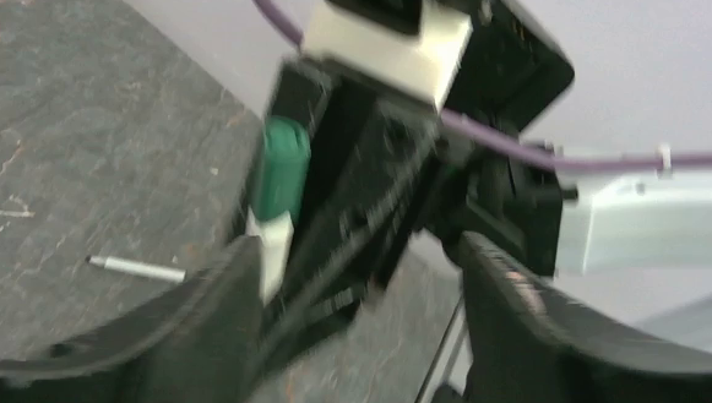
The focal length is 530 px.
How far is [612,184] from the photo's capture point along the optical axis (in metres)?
0.28

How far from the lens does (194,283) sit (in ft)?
0.35

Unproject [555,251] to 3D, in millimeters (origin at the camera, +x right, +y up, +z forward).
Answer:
(109, -27, 289)

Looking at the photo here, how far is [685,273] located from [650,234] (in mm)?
419

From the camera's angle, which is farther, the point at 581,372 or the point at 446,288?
the point at 446,288

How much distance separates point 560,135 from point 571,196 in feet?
1.23

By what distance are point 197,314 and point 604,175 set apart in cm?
25.6

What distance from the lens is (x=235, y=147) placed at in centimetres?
66.1

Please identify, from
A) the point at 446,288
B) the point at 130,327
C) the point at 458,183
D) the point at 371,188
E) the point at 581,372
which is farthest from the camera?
the point at 446,288

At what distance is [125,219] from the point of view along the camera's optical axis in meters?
0.50

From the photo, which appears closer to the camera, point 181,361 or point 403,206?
point 181,361

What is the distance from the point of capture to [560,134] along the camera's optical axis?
0.62 meters

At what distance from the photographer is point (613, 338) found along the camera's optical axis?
0.08 m

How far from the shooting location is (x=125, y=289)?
44.8 centimetres

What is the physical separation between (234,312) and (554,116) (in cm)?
57.9

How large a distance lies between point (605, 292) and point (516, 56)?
1.739ft

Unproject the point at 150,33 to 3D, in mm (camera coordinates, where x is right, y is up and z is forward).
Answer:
(-285, 232, 728)

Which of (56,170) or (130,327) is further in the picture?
(56,170)

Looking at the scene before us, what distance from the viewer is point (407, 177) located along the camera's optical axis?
0.18 metres

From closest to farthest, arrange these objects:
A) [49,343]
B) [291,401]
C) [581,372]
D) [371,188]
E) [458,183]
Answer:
[581,372], [371,188], [458,183], [49,343], [291,401]

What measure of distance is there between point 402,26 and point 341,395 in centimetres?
39.3

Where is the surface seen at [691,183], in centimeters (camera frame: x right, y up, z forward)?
(18.1, 1.0, 27.9)

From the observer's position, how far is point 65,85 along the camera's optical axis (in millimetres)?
571
